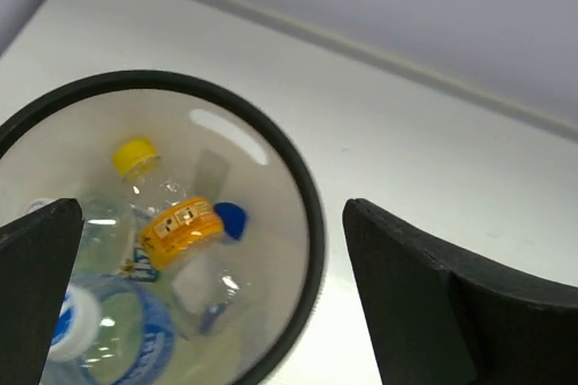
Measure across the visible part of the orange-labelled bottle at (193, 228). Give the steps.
Actual size ≈ 5.5 cm
Opposite edges: (145, 249), (219, 217)
Size in the image = √((219 - 145)² + (249 - 217)²) = 81 px
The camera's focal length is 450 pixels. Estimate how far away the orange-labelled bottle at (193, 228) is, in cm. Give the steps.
Depth = focal length · actual size / size in the image = 450 · 5.5 / 81 = 30.6 cm
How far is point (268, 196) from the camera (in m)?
0.297
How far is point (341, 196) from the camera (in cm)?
53.0
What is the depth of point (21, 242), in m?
0.109
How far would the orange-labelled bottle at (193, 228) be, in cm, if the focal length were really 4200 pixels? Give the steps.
Depth = focal length · actual size / size in the image = 4200 · 5.5 / 81 = 285.2 cm
